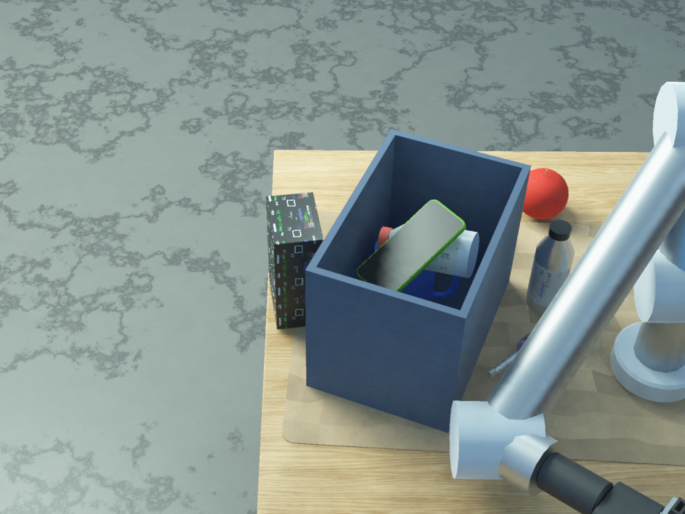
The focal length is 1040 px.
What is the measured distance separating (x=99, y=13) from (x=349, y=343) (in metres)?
2.36

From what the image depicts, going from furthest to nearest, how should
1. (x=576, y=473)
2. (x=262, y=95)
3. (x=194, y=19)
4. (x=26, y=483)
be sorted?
(x=194, y=19), (x=262, y=95), (x=26, y=483), (x=576, y=473)

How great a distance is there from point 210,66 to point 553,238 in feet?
6.35

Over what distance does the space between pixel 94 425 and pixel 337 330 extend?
3.477 feet

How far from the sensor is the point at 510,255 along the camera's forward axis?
4.784 ft

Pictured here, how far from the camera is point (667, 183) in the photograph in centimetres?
120.8

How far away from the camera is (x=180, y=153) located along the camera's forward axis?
2.83 metres

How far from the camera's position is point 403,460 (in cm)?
131.4

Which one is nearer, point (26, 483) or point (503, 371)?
point (503, 371)

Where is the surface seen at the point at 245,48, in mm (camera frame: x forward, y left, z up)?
(3208, 301, 645)

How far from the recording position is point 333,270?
4.343 feet

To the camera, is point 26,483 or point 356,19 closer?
point 26,483

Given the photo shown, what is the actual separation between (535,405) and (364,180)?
37.1cm

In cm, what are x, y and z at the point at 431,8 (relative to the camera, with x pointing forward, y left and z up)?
(340.0, -29.1, 81.5)

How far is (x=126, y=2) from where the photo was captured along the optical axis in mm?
3385

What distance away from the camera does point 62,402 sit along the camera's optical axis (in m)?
2.22

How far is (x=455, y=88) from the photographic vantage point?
3.08m

